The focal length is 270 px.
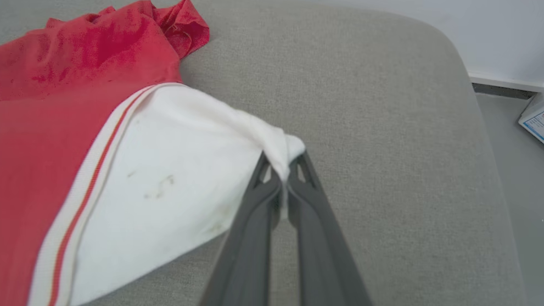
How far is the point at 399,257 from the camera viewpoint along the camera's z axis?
0.25 m

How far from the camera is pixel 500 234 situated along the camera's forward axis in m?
0.27

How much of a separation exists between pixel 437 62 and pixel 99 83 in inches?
16.55

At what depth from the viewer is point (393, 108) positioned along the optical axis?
1.012ft

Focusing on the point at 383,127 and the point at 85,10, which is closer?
the point at 383,127

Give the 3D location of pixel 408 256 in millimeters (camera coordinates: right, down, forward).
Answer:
(125, 95, 249)

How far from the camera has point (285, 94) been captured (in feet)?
0.99

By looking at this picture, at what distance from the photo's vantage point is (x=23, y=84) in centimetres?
27.0

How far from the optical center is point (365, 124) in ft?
0.97

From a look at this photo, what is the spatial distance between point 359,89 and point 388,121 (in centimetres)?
5.0

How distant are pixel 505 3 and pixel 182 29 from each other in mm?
647

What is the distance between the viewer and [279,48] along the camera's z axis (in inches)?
13.21

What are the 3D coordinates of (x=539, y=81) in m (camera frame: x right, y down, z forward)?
(0.723, -0.192, 0.665)

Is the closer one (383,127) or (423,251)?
(423,251)

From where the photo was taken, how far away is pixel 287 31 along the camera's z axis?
35.3cm

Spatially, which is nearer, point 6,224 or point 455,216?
point 6,224

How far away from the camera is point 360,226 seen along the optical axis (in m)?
0.25

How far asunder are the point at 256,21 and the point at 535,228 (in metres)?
0.81

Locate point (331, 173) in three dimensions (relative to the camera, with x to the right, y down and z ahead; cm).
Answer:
(6.0, 2.1, 26.9)

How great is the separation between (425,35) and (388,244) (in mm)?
317

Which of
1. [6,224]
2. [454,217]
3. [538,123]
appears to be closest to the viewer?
[6,224]

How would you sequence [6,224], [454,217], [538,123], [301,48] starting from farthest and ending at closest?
[538,123] > [301,48] > [454,217] > [6,224]

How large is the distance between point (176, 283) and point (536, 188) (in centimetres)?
90.7
